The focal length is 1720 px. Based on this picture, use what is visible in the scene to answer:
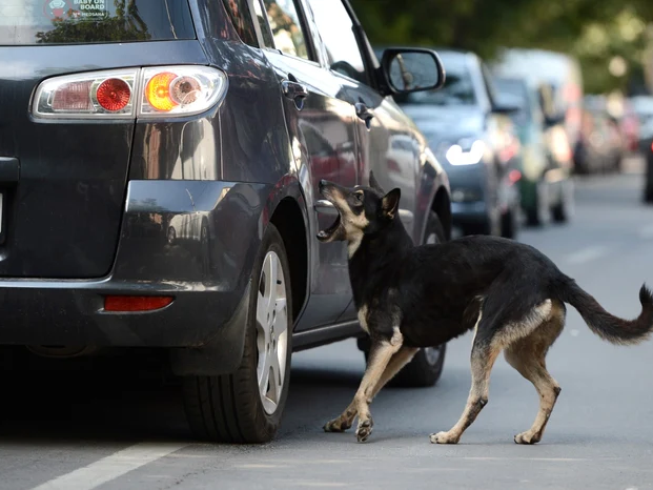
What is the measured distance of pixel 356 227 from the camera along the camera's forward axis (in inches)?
267

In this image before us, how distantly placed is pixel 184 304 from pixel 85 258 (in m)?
0.35

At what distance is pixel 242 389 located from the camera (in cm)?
600

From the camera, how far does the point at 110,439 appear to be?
637 centimetres

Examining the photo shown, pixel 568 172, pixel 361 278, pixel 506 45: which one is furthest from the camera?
pixel 506 45

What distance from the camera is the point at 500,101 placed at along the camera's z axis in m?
22.1

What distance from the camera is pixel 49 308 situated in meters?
5.58

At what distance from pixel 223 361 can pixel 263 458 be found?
1.30 ft

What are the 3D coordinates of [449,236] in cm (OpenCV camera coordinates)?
(63, -5, 882)

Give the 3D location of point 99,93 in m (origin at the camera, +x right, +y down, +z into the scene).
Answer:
(-0.74, -0.50, 5.64)

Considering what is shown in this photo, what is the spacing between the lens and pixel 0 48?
5.68 meters

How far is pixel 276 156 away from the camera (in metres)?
6.11

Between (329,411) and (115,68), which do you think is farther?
(329,411)

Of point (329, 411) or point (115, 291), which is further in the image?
point (329, 411)

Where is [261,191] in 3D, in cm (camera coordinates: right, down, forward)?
(-23, -18, 595)

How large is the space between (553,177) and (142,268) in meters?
18.1

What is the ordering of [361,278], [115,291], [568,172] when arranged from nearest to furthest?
[115,291]
[361,278]
[568,172]

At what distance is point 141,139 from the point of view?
18.4 ft

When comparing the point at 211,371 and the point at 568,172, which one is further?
the point at 568,172

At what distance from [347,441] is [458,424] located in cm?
43

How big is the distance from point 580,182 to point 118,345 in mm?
36618

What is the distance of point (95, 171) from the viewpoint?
5.60 m

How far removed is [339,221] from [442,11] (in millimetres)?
20996
